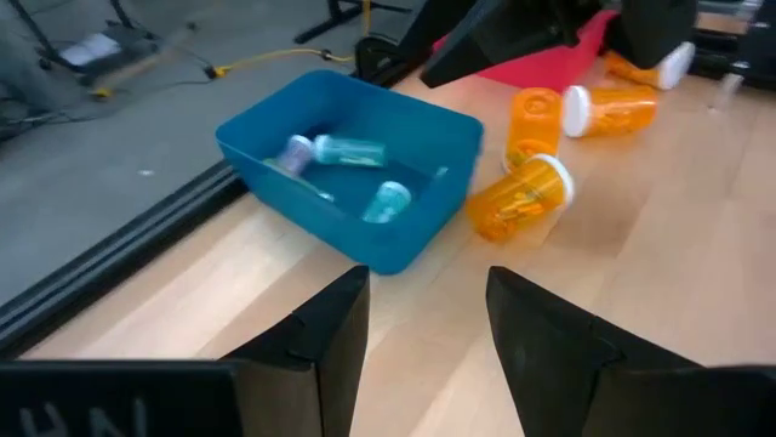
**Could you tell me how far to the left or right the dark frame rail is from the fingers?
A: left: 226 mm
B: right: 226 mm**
A: left: 226 mm

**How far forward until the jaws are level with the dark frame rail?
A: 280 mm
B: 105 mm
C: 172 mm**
C: 172 mm

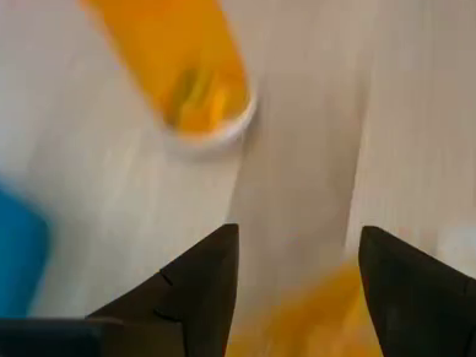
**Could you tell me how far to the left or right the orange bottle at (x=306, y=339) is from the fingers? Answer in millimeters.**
Right: 4 mm.

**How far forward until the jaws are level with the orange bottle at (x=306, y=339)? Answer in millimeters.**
15 mm.

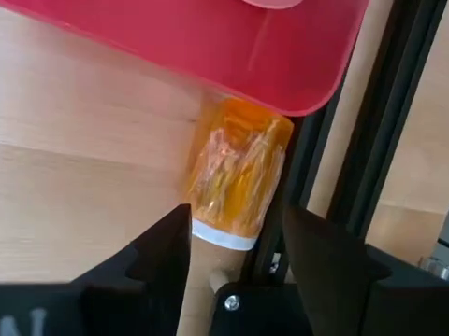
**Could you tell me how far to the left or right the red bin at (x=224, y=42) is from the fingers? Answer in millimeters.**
Left: 5 mm.

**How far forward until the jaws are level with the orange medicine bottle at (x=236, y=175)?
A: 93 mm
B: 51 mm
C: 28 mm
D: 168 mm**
B: 51 mm

